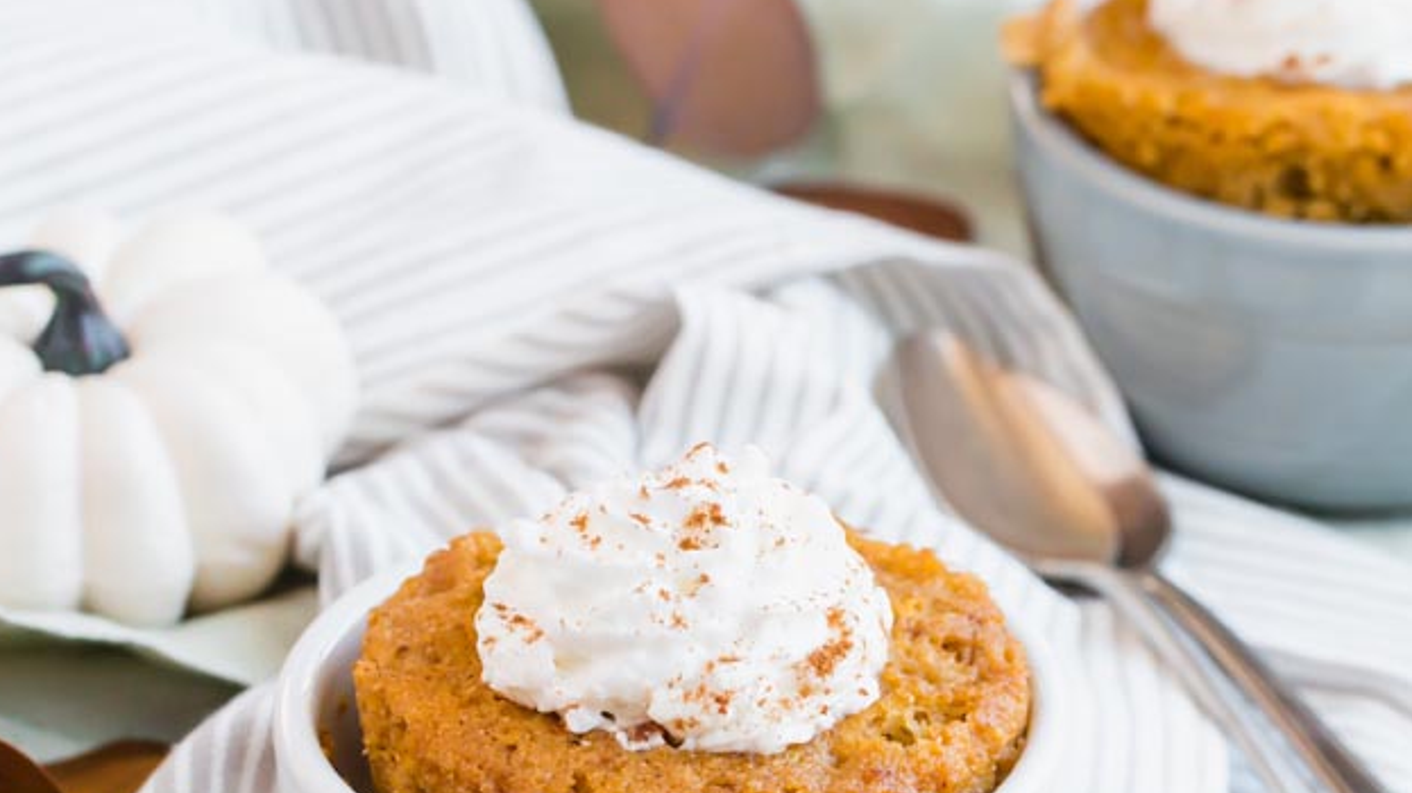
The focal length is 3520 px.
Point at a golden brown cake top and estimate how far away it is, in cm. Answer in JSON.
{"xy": [687, 791], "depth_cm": 39.8}
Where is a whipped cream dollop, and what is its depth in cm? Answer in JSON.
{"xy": [685, 608], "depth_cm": 40.7}
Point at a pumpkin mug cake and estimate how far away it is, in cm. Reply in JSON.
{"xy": [685, 685], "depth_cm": 40.4}
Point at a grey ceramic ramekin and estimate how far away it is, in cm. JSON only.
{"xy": [1372, 311], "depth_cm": 56.8}
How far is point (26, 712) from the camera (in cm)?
49.4
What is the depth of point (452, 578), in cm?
43.7
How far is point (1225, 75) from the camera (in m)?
0.579
